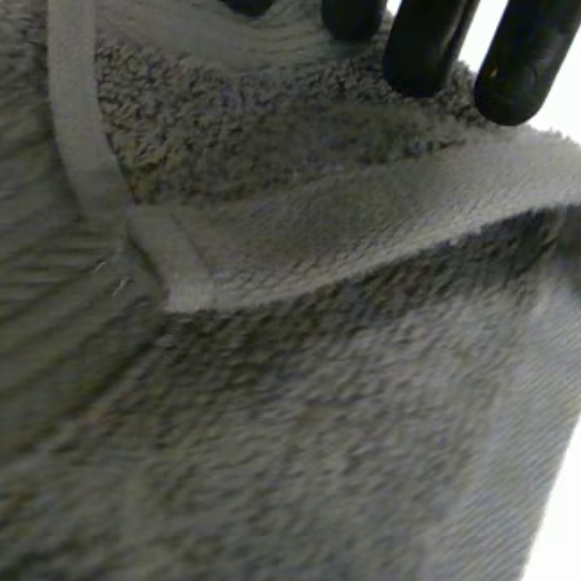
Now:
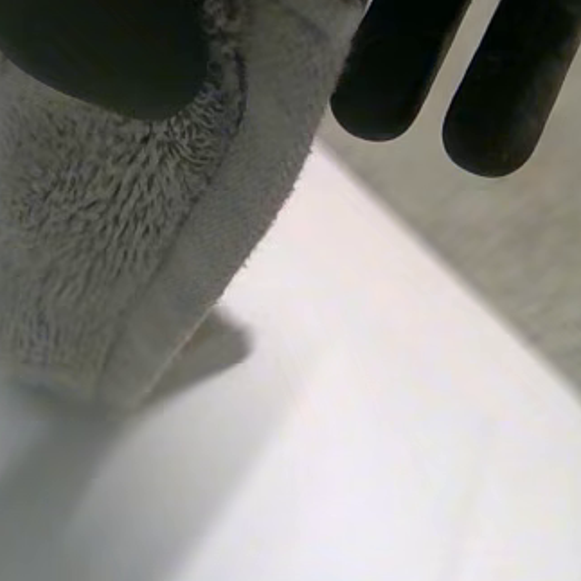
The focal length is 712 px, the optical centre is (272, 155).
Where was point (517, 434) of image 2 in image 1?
out of view
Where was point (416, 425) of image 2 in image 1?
out of view
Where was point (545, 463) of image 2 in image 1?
out of view
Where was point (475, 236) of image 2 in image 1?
out of view
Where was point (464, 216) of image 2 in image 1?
out of view
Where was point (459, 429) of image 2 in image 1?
out of view
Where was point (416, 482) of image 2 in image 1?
out of view
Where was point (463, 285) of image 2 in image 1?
out of view
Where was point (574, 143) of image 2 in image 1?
out of view
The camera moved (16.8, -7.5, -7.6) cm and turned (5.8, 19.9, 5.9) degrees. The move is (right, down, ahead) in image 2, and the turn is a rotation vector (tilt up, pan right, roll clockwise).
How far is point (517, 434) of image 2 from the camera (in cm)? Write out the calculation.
Match in image 1: out of view, so can't triangulate
Estimated depth ≈ 61.3 cm
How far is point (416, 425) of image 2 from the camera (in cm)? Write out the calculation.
Match in image 1: out of view, so can't triangulate
Estimated depth ≈ 53.8 cm
